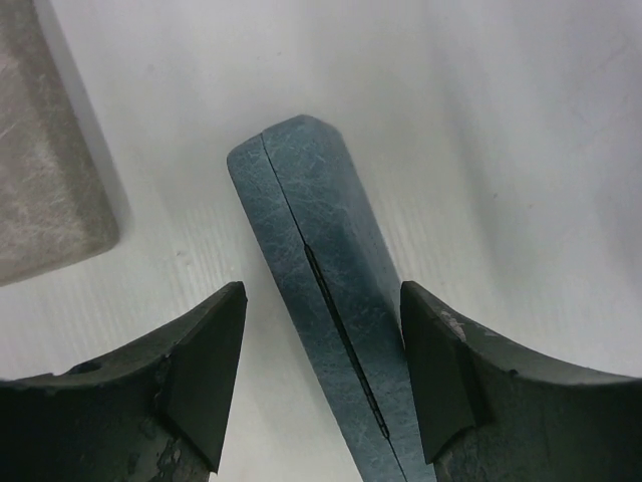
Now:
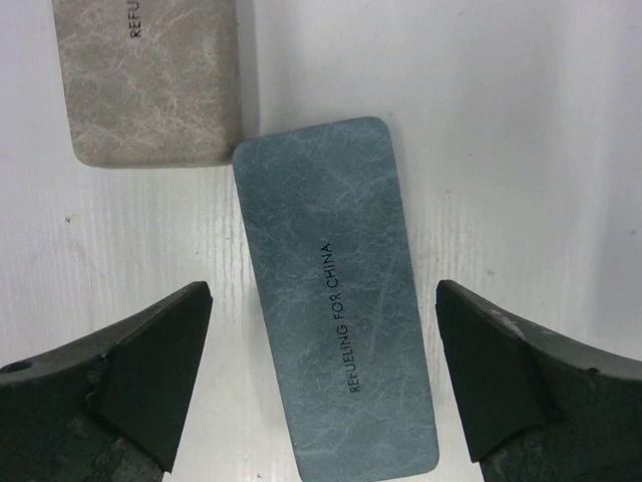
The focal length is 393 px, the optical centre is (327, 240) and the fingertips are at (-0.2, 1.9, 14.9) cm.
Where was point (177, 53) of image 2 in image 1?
[13, 165]
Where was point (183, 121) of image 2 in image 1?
[38, 226]
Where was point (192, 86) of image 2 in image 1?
[37, 192]
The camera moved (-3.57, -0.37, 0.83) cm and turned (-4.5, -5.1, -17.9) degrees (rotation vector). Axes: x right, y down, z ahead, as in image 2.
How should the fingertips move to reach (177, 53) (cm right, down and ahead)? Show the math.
Match in image 1: (13, 165)
Lens distortion: small
Without the rotation = (13, 165) rotated by (4.5, 5.1, 17.9) degrees = (99, 53)
Disparity in x = 99 - 177 = -78 px
Pixels from centre = 99 - 327 = -228 px
Depth = (focal length · move right - pixels from centre · move ahead) / disparity = (393 · (-3.57) - (-228) · 0.83) / (-78) = (-1403.01 - (-189.24)) / (-78) = -1213.77 / (-78) = 15.6 cm
Right of the camera = (x - centre x) · depth / focal length = (177 - 327) · 15.6 / 393 = -6.0 cm
Down from the camera = (y - centre y) · depth / focal length = (53 - 240) · 15.6 / 393 = -7.4 cm
Offset = (right, down, depth) - fingertips = (-6.0, -7.4, 15.6) - (-0.2, 1.9, 14.9) = (-5.8, -9.3, 0.7) cm
Is that point where the fingertips would close? no
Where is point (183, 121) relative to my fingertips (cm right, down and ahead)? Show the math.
Match in image 1: (38, 226)
Lens distortion: small
Without the rotation = (38, 226) rotated by (4.5, 5.1, 17.9) degrees = (106, 118)
Disparity in x = 106 - 183 = -77 px
Pixels from centre = 106 - 327 = -221 px
Depth = (focal length · move right - pixels from centre · move ahead) / disparity = (393 · (-3.57) - (-221) · 0.83) / (-77) = (-1403.01 - (-183.43)) / (-77) = -1219.58 / (-77) = 15.8 cm
Right of the camera = (x - centre x) · depth / focal length = (183 - 327) · 15.8 / 393 = -5.8 cm
Down from the camera = (y - centre y) · depth / focal length = (121 - 240) · 15.8 / 393 = -4.8 cm
Offset = (right, down, depth) - fingertips = (-5.8, -4.8, 15.8) - (-0.2, 1.9, 14.9) = (-5.6, -6.7, 0.9) cm
Is that point where the fingertips would close? no
